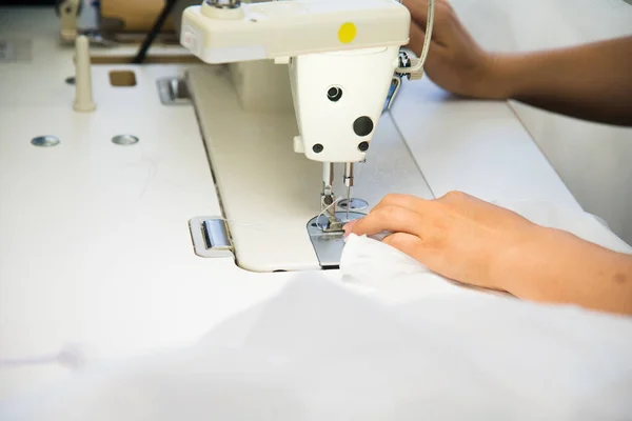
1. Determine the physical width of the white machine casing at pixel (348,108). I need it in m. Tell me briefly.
Best guess: 0.09 metres.
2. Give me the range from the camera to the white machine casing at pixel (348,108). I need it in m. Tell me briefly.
1.21 metres, roughly.
